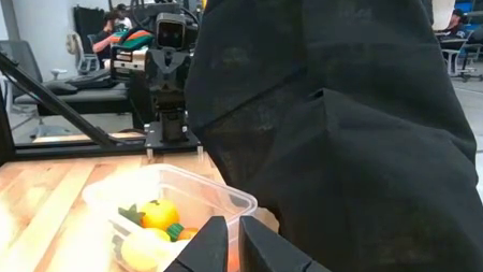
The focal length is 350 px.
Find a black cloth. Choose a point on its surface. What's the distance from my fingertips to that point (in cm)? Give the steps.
Where the fingertips would meet: at (238, 229), depth ≈ 10.9 cm
Black cloth: at (328, 123), depth ≈ 28.1 cm
Forward = object depth - fingertip depth = 28.1 - 10.9 = 17.2 cm
Right of the fingertips ≈ 9.0 cm
Down from the fingertips ≈ -5.6 cm
Distance = √(forward² + right² + down²) = √(17.2² + 9.0² + (-5.6)²) = 20.2 cm
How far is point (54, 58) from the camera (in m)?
4.21
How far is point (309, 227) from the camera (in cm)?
28.6
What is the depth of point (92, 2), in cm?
414.6
